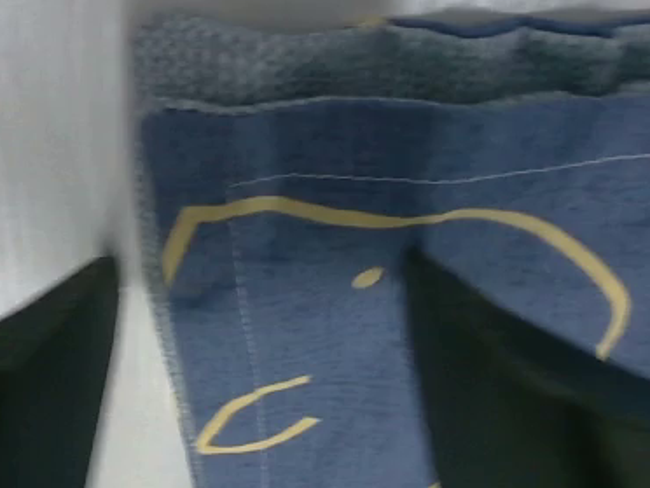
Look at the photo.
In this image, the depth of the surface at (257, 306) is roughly 6 in.
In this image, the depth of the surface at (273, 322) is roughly 6 in.
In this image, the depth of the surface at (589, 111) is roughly 5 in.
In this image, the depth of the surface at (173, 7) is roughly 4 in.
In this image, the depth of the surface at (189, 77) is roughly 4 in.
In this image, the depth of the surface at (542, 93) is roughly 5 in.
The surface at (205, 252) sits 5 in from the camera.
